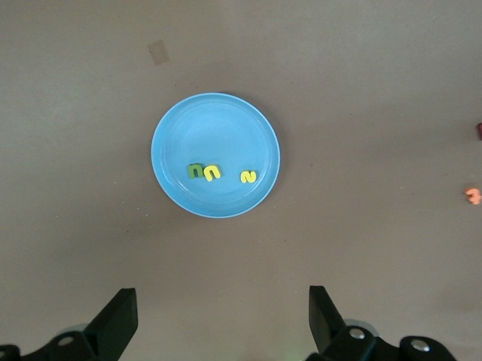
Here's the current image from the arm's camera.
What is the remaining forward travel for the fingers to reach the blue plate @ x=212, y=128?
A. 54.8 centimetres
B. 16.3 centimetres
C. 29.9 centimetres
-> C. 29.9 centimetres
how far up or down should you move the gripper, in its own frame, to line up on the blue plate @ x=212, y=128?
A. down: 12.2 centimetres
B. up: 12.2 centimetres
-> B. up: 12.2 centimetres
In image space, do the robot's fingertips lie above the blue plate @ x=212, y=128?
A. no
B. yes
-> A. no
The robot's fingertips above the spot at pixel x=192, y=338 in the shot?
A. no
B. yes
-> B. yes
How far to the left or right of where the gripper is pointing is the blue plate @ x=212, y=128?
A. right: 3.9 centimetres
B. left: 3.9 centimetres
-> B. left: 3.9 centimetres
